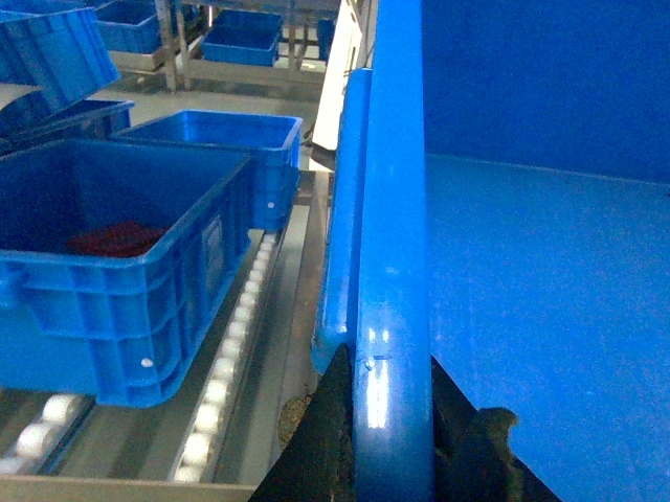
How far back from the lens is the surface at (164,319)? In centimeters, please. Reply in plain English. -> The camera sees the surface at (164,319) at a depth of 39.6 centimeters.
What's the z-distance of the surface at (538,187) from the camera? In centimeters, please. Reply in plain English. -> In this image, the depth of the surface at (538,187) is roughly 31.5 centimeters.
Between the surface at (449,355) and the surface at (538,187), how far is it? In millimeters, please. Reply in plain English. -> A string stretched from the surface at (538,187) to the surface at (449,355) would measure 154 millimeters.
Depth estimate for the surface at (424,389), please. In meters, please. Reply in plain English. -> The range from the camera to the surface at (424,389) is 0.091 meters.
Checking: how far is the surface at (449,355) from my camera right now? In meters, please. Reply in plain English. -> Relative to the camera, the surface at (449,355) sits at a depth of 0.245 meters.
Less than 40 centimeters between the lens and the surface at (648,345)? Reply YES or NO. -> YES
